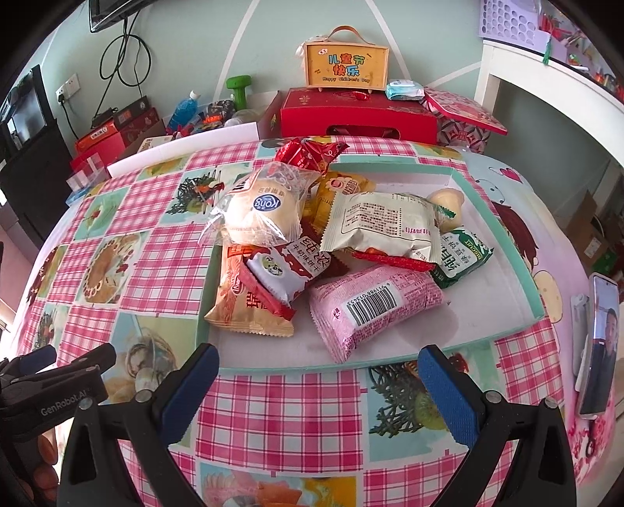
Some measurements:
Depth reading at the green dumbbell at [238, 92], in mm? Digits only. 500
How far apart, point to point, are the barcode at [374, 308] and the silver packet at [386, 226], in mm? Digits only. 57
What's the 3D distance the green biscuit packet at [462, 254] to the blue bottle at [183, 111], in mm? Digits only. 752
